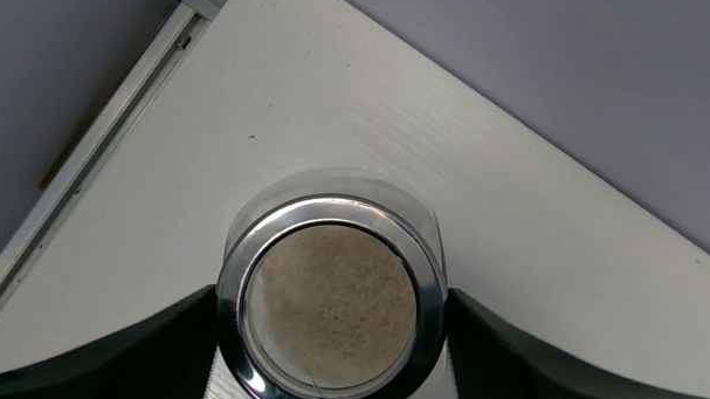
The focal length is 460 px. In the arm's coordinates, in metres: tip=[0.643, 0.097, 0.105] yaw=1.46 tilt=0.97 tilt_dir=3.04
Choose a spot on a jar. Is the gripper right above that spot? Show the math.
Jar: pixel (302, 213)
Where the gripper would land: (340, 289)
Offset right in the picture ≈ -0.008 m
Offset up in the picture ≈ 0.023 m
Picture right, in the arm's axes = (cos(yaw), sin(yaw)) = (cos(1.46), sin(1.46)) = (0.111, 0.994)
Picture up, in the arm's axes = (-sin(yaw), cos(yaw)) = (-0.994, 0.111)
Move = offset right × picture right + offset up × picture up = -0.008 × (0.111, 0.994) + 0.023 × (-0.994, 0.111) = (-0.024, -0.005) m
New position = tip + move = (0.643, 0.097) + (-0.024, -0.005) = (0.619, 0.092) m
Distance to move = √((-0.024)² + (-0.005)²) = 0.025 m
Lined up (within 0.02 m)? 0.025 ≥ 0.02, so no
